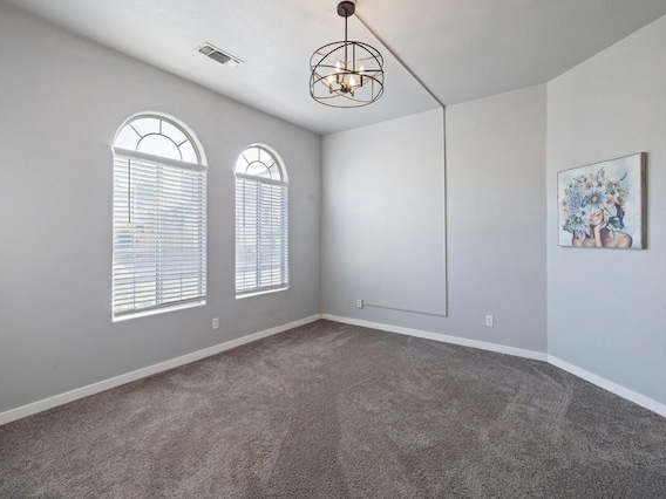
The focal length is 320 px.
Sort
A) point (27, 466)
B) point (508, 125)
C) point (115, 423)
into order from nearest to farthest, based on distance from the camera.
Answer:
point (27, 466) < point (115, 423) < point (508, 125)

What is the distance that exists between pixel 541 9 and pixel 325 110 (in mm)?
2425

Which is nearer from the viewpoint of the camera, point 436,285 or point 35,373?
point 35,373

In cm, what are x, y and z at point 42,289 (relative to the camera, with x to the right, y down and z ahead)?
(-225, 31, 247)

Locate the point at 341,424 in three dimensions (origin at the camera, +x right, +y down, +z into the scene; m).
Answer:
(0.06, 1.26, 2.31)

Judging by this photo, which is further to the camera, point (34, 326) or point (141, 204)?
point (141, 204)

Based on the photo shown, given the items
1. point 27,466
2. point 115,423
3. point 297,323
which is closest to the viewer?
point 27,466

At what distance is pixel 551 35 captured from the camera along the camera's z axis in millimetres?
2644

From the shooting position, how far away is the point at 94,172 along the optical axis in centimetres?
273

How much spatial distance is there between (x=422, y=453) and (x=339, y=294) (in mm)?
3188

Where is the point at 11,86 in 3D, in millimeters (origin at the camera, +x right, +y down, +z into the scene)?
(-2335, -1186, 2313)

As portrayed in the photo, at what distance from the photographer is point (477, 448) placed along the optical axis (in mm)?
2039

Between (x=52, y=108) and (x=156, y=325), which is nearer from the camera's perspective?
(x=52, y=108)

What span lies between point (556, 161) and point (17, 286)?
4.88 m

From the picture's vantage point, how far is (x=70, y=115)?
259 centimetres

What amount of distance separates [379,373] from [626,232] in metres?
2.46

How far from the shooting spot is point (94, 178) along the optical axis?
8.96 ft

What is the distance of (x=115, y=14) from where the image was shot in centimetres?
238

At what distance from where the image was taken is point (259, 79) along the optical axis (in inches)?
131

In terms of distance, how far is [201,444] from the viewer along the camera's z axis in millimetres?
2076

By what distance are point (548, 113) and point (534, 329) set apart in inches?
92.1

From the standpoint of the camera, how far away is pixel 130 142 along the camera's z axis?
119 inches

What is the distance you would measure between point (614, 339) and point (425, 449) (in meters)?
2.06
